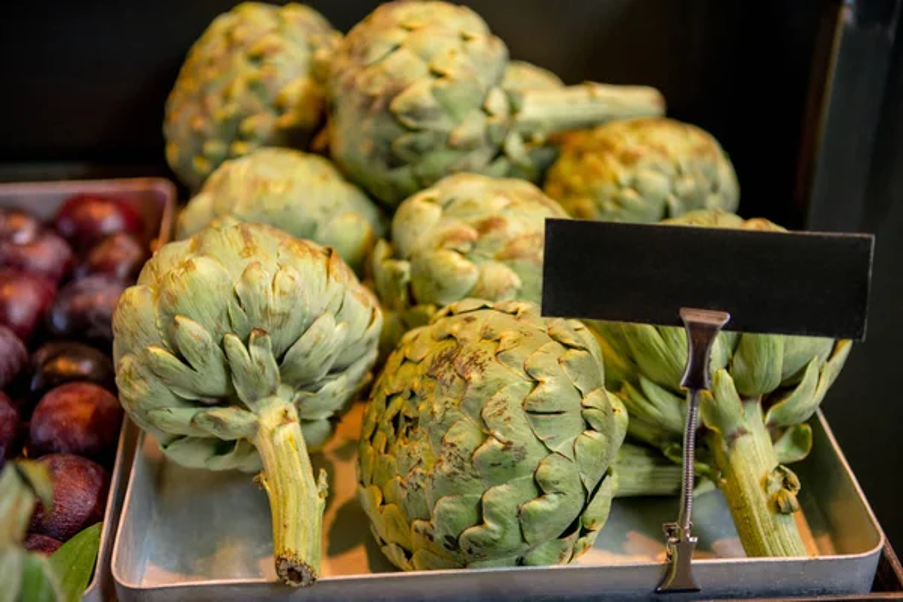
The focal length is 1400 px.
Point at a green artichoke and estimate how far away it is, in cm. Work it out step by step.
Position in the image: (249, 364)
Edges: (206, 229), (312, 581)
Span in the image = √((312 − 206)² + (581 − 229)²) = 368 px
Physical span ≈ 15.6 cm
Depth = focal length × physical span ÷ span in the image = 1400 × 15.6 ÷ 368 = 59.3 cm
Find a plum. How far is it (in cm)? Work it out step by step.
Position in the image: (76, 422)
Edges: (30, 429), (121, 416)
Span in the image = √((121 − 30)² + (429 − 416)²) = 92 px
Physical span ≈ 4.3 cm
Depth = focal length × physical span ÷ span in the image = 1400 × 4.3 ÷ 92 = 65.4 cm
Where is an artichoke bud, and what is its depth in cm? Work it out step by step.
Position in the image: (488, 441)
Edges: (413, 568), (560, 321)
Span in the image = √((560 − 413)² + (568 − 321)²) = 287 px
Physical span ≈ 11.6 cm
Depth = focal length × physical span ÷ span in the image = 1400 × 11.6 ÷ 287 = 56.6 cm
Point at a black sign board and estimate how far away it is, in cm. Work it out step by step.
Position in the image: (708, 277)
Edges: (545, 265), (867, 286)
Span in the image = √((867 − 545)² + (286 − 265)²) = 323 px
Physical span ≈ 12.9 cm
Depth = focal length × physical span ÷ span in the image = 1400 × 12.9 ÷ 323 = 55.9 cm
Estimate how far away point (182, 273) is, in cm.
58.7
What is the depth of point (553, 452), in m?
0.56
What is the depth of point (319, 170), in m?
0.74
